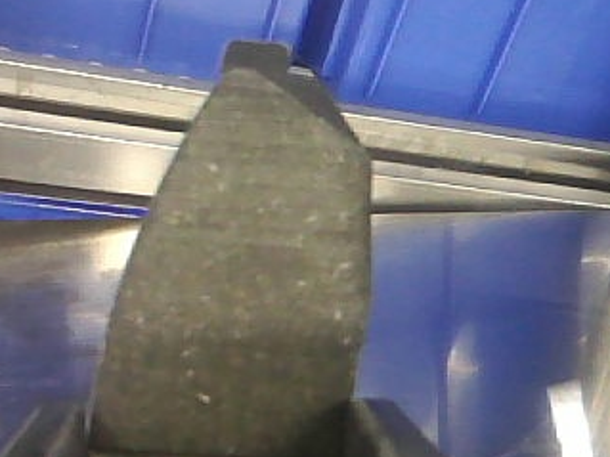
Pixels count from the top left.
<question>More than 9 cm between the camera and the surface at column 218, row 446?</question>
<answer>Yes</answer>
